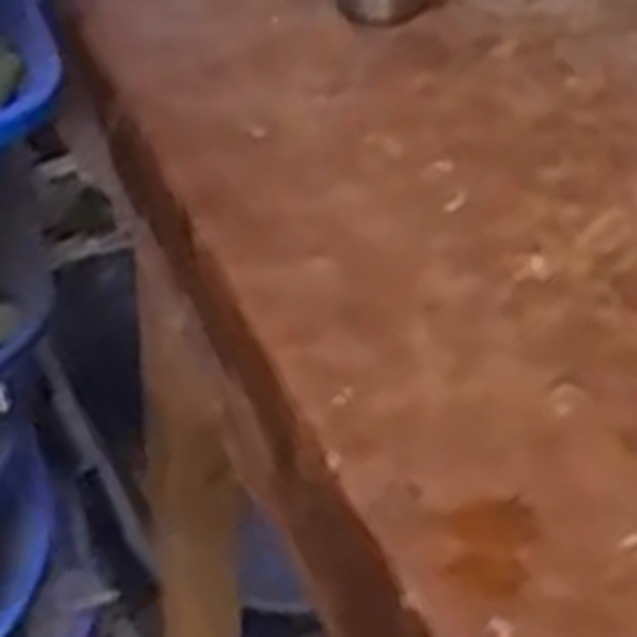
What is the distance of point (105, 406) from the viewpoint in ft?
4.84

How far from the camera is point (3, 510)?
1133 millimetres

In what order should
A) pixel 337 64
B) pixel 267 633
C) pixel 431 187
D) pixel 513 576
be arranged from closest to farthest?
1. pixel 513 576
2. pixel 431 187
3. pixel 337 64
4. pixel 267 633

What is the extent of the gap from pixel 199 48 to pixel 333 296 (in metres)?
0.26

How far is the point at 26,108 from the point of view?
92.5cm

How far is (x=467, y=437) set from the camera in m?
0.69

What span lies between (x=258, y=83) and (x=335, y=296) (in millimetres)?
207

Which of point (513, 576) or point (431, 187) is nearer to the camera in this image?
point (513, 576)

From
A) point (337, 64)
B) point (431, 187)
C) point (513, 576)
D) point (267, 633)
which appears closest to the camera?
point (513, 576)

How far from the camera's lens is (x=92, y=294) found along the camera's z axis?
1.50 meters

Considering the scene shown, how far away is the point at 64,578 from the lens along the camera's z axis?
4.375 feet

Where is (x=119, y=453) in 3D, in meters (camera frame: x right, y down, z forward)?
(-0.175, 0.118, 1.462)

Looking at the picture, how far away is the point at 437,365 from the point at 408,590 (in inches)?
5.12

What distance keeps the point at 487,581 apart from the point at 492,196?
25.1cm

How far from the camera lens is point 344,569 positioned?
26.48 inches

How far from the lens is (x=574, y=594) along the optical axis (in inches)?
24.55

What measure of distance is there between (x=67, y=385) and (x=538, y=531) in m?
0.85

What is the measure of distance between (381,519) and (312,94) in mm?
336

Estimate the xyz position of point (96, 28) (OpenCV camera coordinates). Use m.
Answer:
(-0.136, -0.178, 1.000)

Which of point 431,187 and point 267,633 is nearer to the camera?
point 431,187

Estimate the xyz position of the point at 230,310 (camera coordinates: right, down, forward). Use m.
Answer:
(-0.041, -0.004, 0.766)

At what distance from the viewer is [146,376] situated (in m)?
1.04
